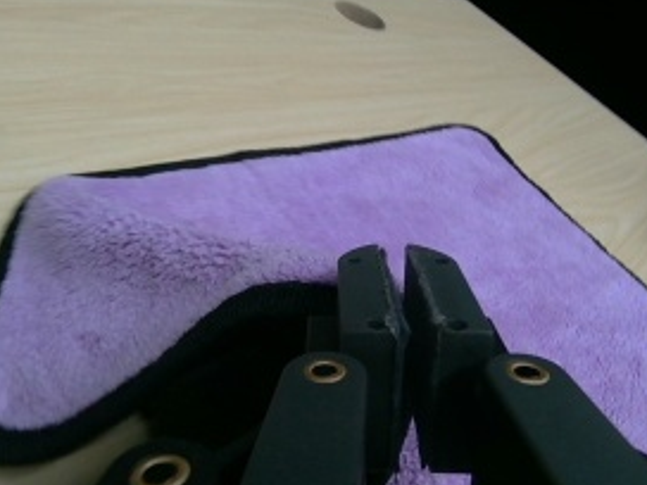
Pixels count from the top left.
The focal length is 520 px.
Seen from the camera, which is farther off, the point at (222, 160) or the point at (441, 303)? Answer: The point at (222, 160)
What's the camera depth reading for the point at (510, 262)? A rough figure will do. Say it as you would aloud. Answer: Twenty-eight centimetres
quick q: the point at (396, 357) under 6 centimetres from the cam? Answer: No
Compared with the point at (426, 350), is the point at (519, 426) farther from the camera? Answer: No
